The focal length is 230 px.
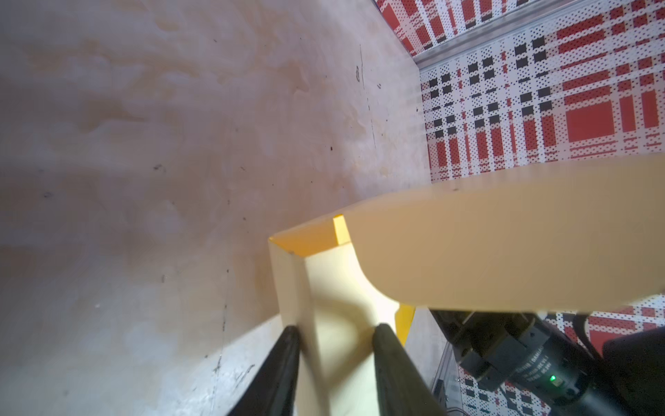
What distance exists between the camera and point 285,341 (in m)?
0.08

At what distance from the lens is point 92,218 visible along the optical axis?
0.348ft

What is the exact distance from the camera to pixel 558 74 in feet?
1.78

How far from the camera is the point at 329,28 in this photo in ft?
0.93

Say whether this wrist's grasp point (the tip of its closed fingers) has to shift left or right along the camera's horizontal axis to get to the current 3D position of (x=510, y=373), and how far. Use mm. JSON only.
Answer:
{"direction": "right", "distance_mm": 127}

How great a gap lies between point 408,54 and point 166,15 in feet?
1.90

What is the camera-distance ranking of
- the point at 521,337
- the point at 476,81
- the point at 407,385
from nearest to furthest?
the point at 407,385
the point at 521,337
the point at 476,81

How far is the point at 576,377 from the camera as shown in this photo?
0.18m

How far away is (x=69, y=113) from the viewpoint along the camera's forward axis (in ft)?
0.34

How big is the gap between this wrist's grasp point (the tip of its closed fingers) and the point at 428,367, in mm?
511

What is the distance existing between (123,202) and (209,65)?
0.321 feet

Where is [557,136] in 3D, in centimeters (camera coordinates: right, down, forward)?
(51.9, -15.3, 55.1)

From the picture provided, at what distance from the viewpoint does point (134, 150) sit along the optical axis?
121 millimetres

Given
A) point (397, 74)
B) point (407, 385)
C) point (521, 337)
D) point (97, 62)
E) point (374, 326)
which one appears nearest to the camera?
point (407, 385)

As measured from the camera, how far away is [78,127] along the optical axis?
0.344 ft

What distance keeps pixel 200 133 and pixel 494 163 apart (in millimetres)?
695

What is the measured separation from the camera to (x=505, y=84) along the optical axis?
0.60m

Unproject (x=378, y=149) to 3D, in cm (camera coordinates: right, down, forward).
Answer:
(6.6, -8.4, 37.4)

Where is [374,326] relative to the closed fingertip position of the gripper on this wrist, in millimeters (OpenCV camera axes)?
(15, -7, -2)

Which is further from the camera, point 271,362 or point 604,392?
point 604,392

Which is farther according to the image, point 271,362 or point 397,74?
point 397,74

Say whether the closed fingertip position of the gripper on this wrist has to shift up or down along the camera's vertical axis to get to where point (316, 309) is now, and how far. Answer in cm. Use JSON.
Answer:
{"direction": "up", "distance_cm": 1.8}

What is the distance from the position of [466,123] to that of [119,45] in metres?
0.72

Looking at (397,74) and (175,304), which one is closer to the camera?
(175,304)

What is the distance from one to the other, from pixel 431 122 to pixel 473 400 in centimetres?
78.7

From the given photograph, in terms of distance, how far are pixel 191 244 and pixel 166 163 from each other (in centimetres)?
4.5

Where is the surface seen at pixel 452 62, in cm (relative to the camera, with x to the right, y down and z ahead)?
(32.2, -37.3, 65.5)
